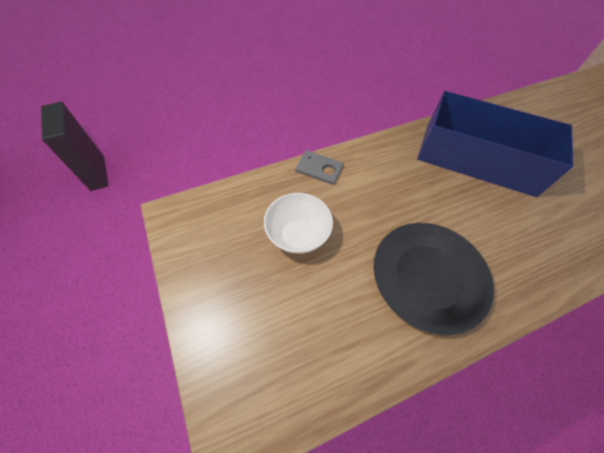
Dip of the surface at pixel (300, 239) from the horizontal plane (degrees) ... 0 deg
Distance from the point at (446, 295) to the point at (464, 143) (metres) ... 0.357 m
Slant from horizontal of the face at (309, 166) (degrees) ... 0 deg
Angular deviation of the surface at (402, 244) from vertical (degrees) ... 73 deg
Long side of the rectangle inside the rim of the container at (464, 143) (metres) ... 0.297 m
